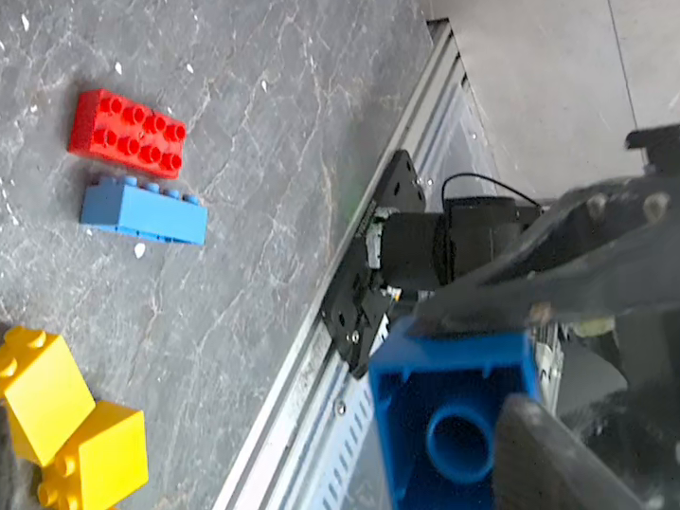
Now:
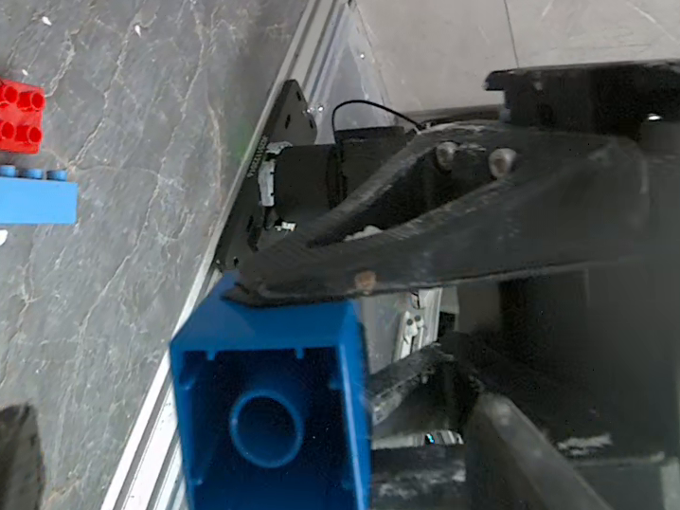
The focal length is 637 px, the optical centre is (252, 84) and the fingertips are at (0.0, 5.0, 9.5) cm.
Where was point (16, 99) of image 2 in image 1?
[164, 129]
